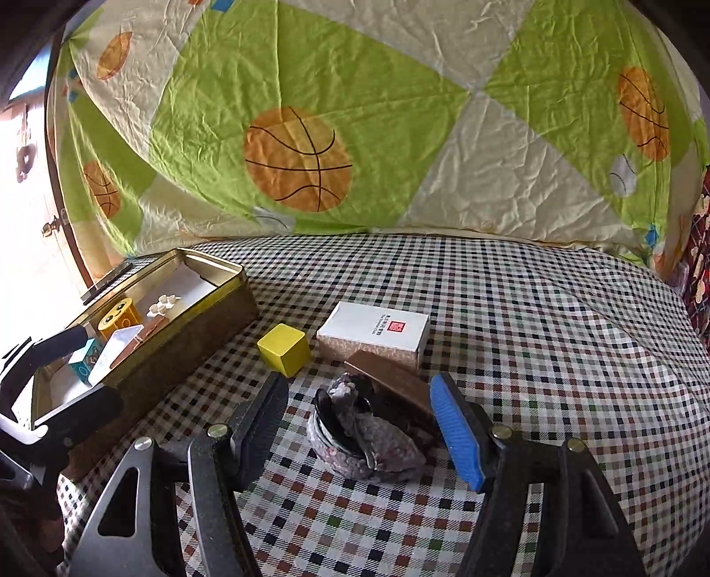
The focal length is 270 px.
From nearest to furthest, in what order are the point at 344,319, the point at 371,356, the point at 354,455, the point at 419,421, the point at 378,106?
the point at 354,455 < the point at 419,421 < the point at 371,356 < the point at 344,319 < the point at 378,106

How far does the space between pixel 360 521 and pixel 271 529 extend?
0.049 meters

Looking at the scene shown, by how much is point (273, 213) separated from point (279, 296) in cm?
17.0

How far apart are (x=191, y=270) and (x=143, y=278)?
0.077 m

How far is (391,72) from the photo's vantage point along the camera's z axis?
0.234 m

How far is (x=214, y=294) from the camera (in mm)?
214

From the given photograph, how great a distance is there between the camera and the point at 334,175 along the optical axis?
0.328 meters

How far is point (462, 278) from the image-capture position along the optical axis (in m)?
0.283

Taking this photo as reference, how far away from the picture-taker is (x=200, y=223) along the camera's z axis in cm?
43.7

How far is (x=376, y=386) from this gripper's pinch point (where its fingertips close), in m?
0.039

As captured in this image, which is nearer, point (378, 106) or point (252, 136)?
point (378, 106)

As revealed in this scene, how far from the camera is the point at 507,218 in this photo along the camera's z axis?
318 mm

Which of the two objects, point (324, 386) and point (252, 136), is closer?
point (324, 386)

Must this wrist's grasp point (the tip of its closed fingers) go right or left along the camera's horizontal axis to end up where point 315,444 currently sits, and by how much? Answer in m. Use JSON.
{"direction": "left", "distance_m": 0.023}

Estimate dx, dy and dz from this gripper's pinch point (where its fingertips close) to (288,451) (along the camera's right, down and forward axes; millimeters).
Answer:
(-44, 54, 19)

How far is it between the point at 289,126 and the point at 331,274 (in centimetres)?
20.9

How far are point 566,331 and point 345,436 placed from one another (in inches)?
8.58

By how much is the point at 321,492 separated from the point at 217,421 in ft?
0.307

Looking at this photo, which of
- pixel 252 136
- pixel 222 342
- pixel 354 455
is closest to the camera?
pixel 354 455

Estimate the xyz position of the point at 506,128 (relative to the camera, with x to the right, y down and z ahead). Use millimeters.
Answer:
(183, -219, 246)

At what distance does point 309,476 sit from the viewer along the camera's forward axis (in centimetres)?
13.4

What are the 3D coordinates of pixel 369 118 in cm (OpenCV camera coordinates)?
(1.4, -22.8, 27.6)

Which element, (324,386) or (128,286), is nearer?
(324,386)

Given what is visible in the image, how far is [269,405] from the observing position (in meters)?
0.090

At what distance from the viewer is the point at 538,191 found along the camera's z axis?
28.2 centimetres

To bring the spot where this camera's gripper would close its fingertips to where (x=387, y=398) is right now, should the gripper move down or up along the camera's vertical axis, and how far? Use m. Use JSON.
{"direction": "down", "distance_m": 0.020}

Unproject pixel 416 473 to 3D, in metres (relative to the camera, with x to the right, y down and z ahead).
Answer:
(0.033, 0.094, 0.130)
